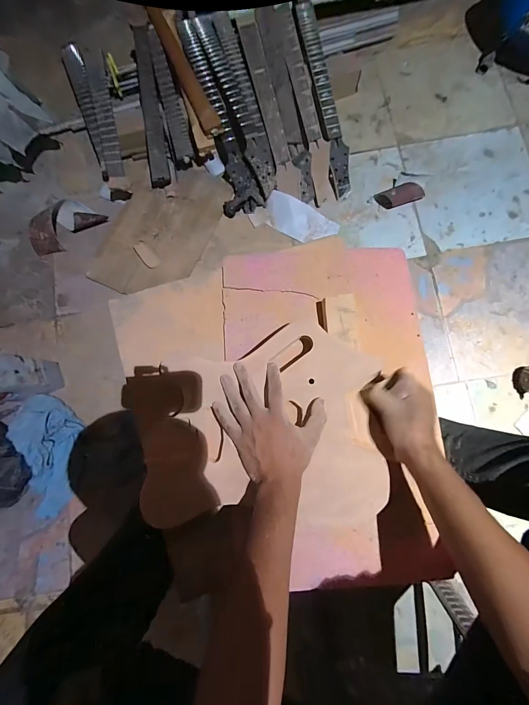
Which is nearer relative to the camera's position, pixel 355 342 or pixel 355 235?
pixel 355 342

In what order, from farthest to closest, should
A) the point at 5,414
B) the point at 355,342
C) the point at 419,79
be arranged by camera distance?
1. the point at 419,79
2. the point at 5,414
3. the point at 355,342

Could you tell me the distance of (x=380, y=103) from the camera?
3.521 ft

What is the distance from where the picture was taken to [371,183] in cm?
100.8

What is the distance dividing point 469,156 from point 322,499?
117.4 cm

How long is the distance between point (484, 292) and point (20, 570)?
157.4cm

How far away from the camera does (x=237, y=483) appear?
457 mm

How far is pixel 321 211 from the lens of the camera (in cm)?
100.0

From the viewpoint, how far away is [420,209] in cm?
99.8

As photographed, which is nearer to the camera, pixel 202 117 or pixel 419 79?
pixel 202 117

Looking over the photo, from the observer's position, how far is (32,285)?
3.325 ft

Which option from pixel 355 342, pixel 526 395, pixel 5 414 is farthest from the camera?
pixel 5 414

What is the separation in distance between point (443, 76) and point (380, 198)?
0.54 m

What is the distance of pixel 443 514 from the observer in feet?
1.14

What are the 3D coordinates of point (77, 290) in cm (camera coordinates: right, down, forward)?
(-61.1, -20.3, 101.3)

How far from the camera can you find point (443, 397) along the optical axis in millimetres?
908

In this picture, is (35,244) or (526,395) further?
(35,244)

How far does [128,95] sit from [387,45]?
3.069 ft

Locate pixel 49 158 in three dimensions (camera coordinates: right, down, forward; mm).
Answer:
(-724, -655, 1044)

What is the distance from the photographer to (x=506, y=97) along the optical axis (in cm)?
103.2

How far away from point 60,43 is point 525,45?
1.53 m

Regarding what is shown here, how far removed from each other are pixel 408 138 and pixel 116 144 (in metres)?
0.95

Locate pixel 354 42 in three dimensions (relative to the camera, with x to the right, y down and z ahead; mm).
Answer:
(310, -1074, 1073)
